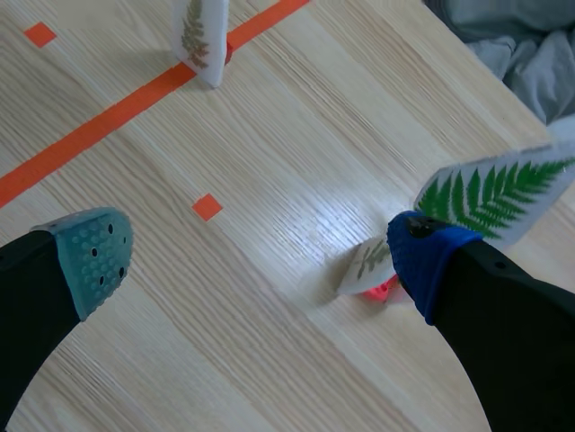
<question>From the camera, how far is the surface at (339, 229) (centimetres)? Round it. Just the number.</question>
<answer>34</answer>
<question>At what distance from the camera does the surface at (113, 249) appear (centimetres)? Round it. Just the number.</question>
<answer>10</answer>
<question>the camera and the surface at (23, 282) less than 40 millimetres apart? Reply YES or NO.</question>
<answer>NO</answer>
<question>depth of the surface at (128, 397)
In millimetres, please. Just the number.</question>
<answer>261</answer>
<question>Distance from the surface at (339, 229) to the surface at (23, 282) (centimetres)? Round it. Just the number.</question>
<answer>29</answer>
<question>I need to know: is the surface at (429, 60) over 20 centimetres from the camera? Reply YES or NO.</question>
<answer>YES</answer>
